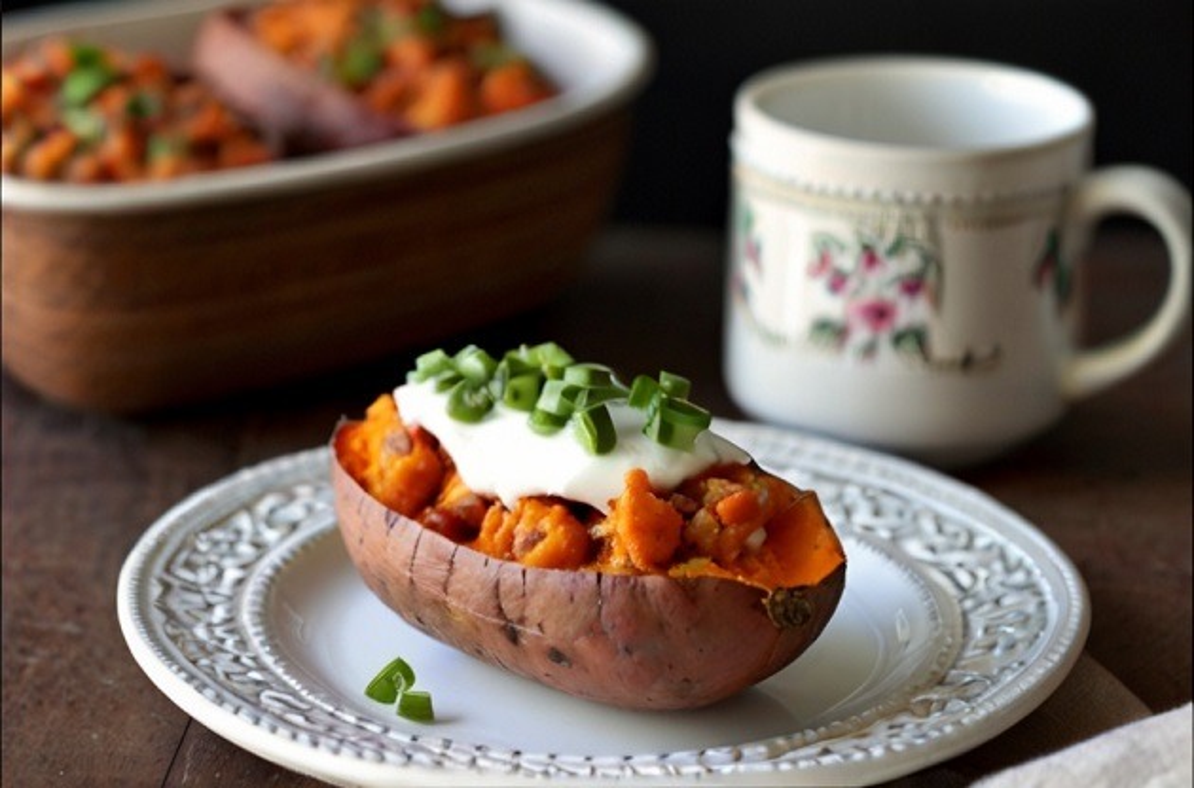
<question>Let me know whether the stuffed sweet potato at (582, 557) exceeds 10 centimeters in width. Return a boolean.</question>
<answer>false</answer>
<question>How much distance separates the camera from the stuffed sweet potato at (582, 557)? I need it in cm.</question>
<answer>About 66.1 centimeters from the camera.</answer>
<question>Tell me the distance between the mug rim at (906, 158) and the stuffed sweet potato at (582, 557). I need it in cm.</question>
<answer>About 20.1 centimeters, straight-line.</answer>
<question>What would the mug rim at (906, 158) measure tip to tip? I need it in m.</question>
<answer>Best guess, 0.095 meters.</answer>
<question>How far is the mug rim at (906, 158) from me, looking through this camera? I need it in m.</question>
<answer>0.815 meters, roughly.</answer>
